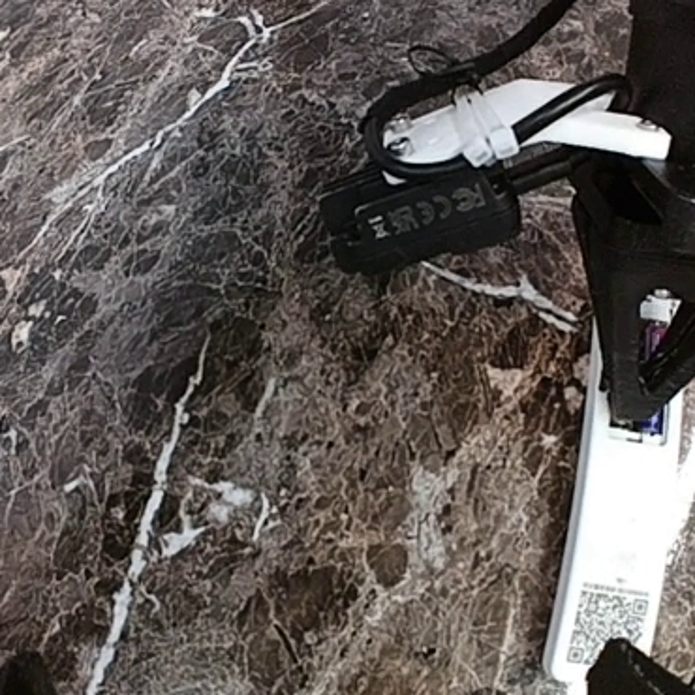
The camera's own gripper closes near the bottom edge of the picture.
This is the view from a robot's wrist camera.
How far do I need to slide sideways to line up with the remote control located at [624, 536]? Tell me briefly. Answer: Roughly 106mm to the right.
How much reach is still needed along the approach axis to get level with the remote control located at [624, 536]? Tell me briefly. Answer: About 93mm along the axis.
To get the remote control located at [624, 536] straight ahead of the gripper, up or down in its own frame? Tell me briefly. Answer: It's down in the gripper's frame.
